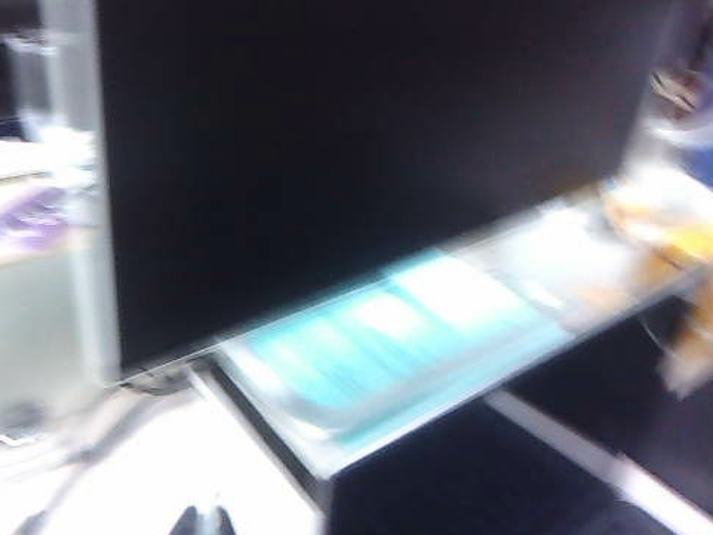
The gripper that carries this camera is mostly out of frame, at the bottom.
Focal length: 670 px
does the gripper need to shift right to line up with the big monitor at x=377, y=126
Return a boolean.
Answer:
true
Quick check: fingertips to the big monitor at x=377, y=126, along the approach axis, how far? Give it in centimetres. No need to be exact. Just the number.
Answer:
35
